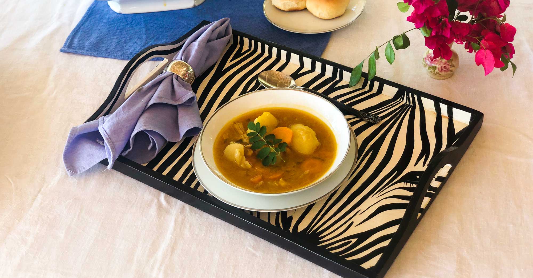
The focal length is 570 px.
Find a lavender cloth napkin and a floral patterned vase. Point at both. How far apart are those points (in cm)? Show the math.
Lavender cloth napkin: at (149, 111), depth ≈ 79.5 cm
Floral patterned vase: at (440, 65), depth ≈ 87.4 cm
Difference in the image plane ≈ 43.4 cm
Depth difference = 87.4 − 79.5 = 7.9 cm
Distance = √(difference in the image plane² + depth difference²) = √(43.4² + 7.9²) = 44.1 cm
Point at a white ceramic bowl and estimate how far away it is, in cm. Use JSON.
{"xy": [276, 101], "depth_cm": 79.9}
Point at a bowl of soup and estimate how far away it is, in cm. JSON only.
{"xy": [275, 141], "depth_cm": 72.4}
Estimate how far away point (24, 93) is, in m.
0.943
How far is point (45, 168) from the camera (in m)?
0.810
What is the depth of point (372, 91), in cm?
85.1
